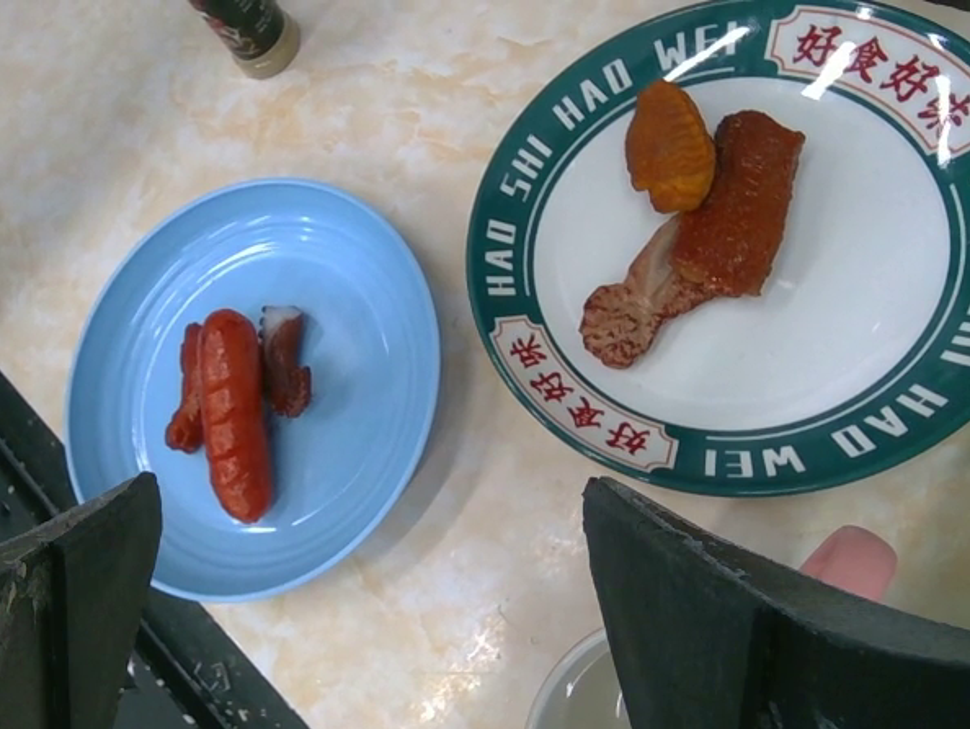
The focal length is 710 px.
**Question:** In the approach direction, what's the distance between the fingertips and the green-rimmed plate at pixel (804, 383)?
(1) 349 mm (2) 43 mm (3) 174 mm (4) 87 mm
**Answer:** 4

**Question:** Find: distance between gripper tips and the blue plate at pixel (275, 244).
(1) 69 mm (2) 126 mm (3) 233 mm
**Answer:** 3

**Question:** is it lined up with the black-lidded jar at pixel (257, 31) within 43 mm or not
(1) Yes (2) No
**Answer:** 2

**Question:** Along the tool's pointing axis, how far past the tip is the black-lidded jar at pixel (257, 31)?
(1) 305 mm (2) 217 mm
**Answer:** 1

**Question:** The green-rimmed plate at pixel (804, 383) sideways from the fingers: how far?
(1) left by 155 mm (2) right by 155 mm
**Answer:** 2

